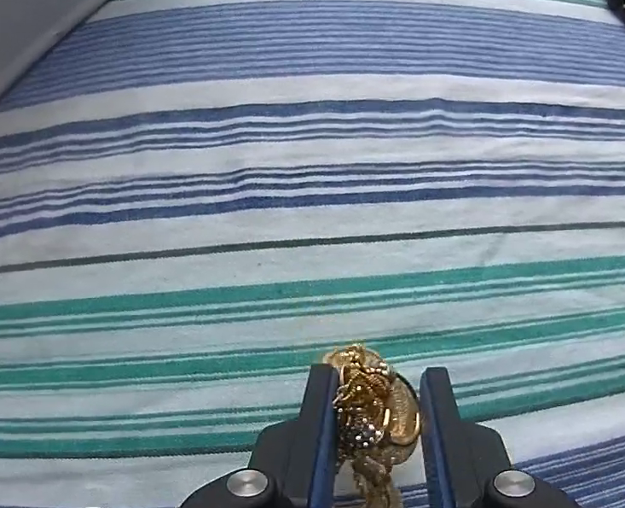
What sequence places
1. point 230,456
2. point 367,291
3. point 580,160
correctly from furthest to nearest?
1. point 580,160
2. point 367,291
3. point 230,456

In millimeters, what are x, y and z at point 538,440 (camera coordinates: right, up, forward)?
(64, -54, 135)

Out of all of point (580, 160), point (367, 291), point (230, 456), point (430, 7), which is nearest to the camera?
point (230, 456)

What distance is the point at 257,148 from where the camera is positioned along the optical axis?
180 mm

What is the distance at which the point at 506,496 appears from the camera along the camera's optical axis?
0.07m

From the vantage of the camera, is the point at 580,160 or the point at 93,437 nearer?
the point at 93,437

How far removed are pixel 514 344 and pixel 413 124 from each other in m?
0.09

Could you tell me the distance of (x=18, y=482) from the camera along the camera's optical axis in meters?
0.12

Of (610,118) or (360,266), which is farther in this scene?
(610,118)

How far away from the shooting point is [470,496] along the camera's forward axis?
74 millimetres

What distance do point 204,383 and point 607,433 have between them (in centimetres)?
12.0

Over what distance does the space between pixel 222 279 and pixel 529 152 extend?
0.12m

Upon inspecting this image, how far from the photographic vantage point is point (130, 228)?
164 millimetres

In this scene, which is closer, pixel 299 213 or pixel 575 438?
pixel 575 438

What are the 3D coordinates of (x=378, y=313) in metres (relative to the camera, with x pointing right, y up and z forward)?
(0.019, -0.017, 0.153)

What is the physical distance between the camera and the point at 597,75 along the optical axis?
0.679ft

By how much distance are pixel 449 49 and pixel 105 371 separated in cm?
18.2

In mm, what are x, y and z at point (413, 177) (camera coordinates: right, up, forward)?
(34, 26, 176)

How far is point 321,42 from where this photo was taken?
0.21 metres

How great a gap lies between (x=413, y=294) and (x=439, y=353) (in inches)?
0.79

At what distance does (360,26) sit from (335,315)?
13.1 cm

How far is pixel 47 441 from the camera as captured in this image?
13.2cm

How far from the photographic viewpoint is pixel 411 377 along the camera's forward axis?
0.14 metres
